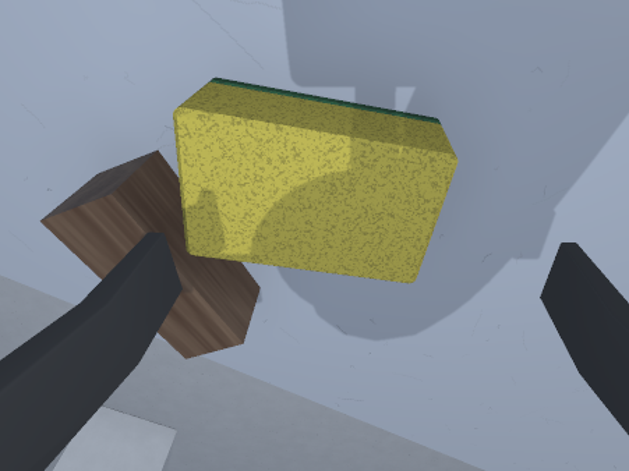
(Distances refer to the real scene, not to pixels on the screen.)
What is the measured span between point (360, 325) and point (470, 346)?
7.5cm

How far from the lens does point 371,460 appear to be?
73.28 inches

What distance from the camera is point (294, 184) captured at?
0.445 ft

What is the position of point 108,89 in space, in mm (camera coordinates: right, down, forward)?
(-82, -59, 164)

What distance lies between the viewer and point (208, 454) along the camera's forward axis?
75.46 inches

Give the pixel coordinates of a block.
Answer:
(156, 208)

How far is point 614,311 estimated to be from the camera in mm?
73

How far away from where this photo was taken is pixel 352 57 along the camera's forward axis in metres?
0.143

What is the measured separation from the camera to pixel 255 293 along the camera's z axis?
0.716 ft

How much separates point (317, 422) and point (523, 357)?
1.610 metres

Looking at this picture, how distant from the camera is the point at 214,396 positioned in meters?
1.606

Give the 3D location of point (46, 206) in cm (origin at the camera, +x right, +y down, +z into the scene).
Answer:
(-12.7, -1.5, 20.4)

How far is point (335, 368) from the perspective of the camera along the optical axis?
266 millimetres

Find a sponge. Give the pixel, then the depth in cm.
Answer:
[308, 180], 13.4 cm
